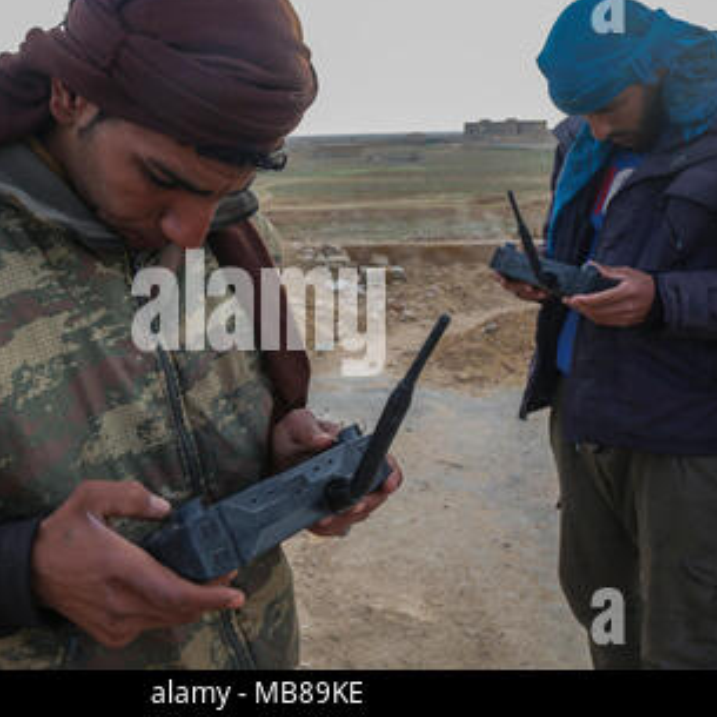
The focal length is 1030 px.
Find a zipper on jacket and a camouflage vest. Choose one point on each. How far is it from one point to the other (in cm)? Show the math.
Zipper on jacket: at (193, 471), depth: about 101.8 cm
Camouflage vest: at (55, 398), depth: about 92.9 cm
Gap across the image: about 14.2 cm
Depth gap = 101.8 - 92.9 = 8.9 cm
Distance = sqrt(gap across the image^2 + depth gap^2) = sqrt(14.2^2 + 8.9^2) = 16.8 cm
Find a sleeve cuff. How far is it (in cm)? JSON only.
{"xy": [10, 577], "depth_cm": 84.8}
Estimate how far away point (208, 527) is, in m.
0.888
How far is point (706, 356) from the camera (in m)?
1.493
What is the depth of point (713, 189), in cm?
142.3
